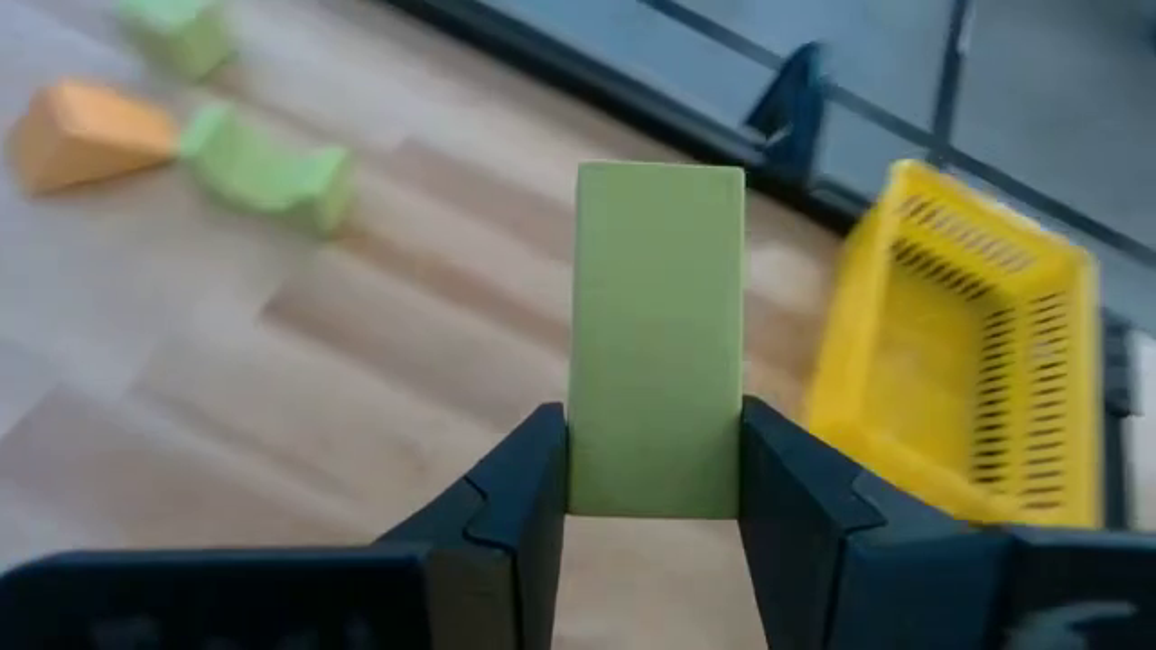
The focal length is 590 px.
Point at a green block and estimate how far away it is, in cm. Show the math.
Location: (656, 345)
Edges: (650, 515), (662, 165)
Span in pixels = √((662 − 650)² + (515 − 165)²) = 350 px
Real span ≈ 6.2 cm
Distance = focal length × real span ÷ span in pixels = 590 × 6.2 ÷ 350 = 10.5 cm
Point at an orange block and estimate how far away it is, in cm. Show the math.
Location: (91, 134)
Edges: (79, 82), (101, 177)
Span in pixels = √((101 − 79)² + (177 − 82)²) = 98 px
Real span ≈ 3.8 cm
Distance = focal length × real span ÷ span in pixels = 590 × 3.8 ÷ 98 = 22.9 cm
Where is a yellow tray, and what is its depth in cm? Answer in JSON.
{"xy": [958, 385], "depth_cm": 30.8}
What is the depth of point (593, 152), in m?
0.320
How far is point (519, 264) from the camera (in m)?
0.284
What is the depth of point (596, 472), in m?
0.097
